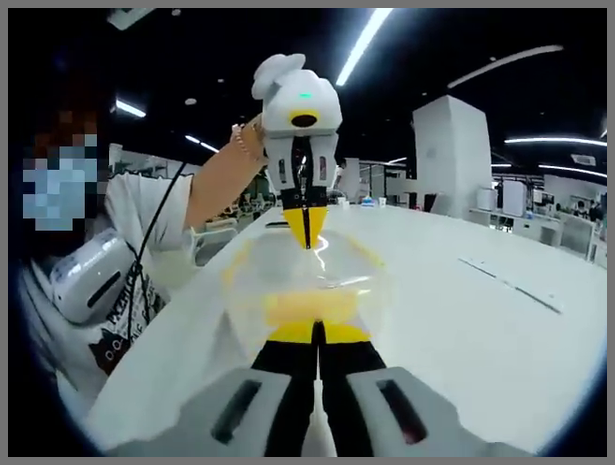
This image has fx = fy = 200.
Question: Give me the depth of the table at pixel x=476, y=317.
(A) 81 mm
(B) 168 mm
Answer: B

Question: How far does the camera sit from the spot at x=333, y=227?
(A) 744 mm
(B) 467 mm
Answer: A

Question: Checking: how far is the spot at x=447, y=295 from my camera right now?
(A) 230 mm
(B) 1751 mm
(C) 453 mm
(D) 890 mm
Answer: A

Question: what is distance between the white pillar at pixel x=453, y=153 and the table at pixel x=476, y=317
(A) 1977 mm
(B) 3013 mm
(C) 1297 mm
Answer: B

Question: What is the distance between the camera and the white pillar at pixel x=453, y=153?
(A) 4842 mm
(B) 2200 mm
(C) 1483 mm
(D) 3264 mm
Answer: B

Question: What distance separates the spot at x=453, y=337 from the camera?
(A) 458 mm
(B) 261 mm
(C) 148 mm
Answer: C

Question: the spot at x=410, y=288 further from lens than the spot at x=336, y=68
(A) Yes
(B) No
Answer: B

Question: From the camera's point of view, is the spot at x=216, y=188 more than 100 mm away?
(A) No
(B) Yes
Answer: B

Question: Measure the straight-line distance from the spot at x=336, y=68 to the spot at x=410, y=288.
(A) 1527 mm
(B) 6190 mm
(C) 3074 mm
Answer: C

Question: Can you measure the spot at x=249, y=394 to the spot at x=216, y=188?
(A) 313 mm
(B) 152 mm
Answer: A

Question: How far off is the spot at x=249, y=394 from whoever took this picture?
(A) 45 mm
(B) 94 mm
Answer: A

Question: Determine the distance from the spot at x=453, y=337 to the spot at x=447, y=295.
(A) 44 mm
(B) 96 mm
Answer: B

